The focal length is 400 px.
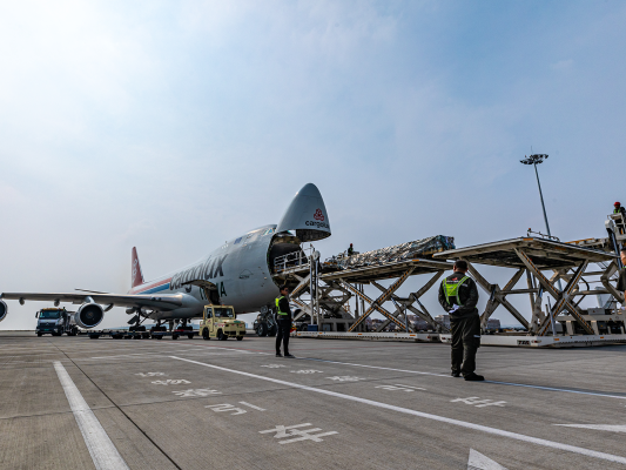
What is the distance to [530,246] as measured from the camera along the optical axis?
15.1 meters

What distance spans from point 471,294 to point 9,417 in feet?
21.5

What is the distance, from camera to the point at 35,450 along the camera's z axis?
288cm

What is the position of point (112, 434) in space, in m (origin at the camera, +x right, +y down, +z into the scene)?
(-1.72, 1.70, 3.28)

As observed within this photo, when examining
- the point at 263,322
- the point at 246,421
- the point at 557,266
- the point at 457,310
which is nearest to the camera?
the point at 246,421

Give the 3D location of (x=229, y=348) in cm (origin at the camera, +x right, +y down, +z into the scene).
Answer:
(-287, 389, 1338)

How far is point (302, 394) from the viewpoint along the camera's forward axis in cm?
508

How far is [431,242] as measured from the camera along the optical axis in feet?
64.0

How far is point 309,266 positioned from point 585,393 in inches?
741

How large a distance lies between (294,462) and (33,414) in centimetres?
311

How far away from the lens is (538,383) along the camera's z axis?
597 centimetres

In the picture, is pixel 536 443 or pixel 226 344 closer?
pixel 536 443

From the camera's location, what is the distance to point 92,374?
6.99 m

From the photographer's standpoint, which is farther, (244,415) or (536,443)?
(244,415)

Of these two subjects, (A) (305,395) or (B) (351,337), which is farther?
(B) (351,337)

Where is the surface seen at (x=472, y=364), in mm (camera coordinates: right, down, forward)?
(2441, 2008, 6256)

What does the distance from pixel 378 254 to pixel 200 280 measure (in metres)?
13.9

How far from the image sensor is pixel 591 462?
106 inches

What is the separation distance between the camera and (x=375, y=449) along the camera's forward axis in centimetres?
298

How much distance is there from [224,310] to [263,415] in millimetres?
17507

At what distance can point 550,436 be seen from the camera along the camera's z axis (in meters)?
3.27

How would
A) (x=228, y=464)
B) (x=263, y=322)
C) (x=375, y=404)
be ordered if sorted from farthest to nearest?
1. (x=263, y=322)
2. (x=375, y=404)
3. (x=228, y=464)

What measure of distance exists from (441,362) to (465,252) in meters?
8.94
